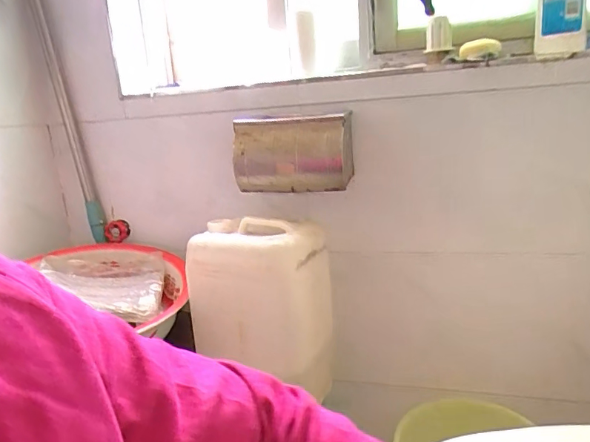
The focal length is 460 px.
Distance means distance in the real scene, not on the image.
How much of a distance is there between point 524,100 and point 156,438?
81.5 centimetres

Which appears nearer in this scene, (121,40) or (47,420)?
(47,420)

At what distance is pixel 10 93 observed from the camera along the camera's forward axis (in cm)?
100.5

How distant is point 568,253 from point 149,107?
3.060 feet

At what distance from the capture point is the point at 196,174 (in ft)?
3.580

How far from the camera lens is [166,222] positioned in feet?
3.820

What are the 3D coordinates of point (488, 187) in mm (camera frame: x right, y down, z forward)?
(435, -74, 1027)

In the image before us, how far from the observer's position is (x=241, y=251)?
0.741 m

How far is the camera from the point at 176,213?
115.3cm

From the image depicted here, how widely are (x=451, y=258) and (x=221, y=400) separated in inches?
29.01

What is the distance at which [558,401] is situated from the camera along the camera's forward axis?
896 mm

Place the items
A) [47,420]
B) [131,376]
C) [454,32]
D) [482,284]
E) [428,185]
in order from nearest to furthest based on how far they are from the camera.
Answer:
[47,420] → [131,376] → [454,32] → [482,284] → [428,185]

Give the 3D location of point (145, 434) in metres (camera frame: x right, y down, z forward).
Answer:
(-0.083, 0.119, 0.253)

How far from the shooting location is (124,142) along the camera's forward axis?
1.070m

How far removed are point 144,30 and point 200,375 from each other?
1034 mm

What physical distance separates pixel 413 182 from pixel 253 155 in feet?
1.519

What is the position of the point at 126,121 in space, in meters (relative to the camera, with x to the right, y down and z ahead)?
(-0.388, -0.230, 1.050)

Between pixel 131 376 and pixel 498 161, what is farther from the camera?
pixel 498 161

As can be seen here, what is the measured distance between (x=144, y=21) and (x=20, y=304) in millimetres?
1084

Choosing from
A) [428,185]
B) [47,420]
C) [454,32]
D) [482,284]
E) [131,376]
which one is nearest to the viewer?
[47,420]

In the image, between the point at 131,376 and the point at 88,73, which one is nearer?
the point at 131,376

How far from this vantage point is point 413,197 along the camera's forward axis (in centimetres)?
115.0

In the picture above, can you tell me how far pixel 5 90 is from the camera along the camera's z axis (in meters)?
1.001
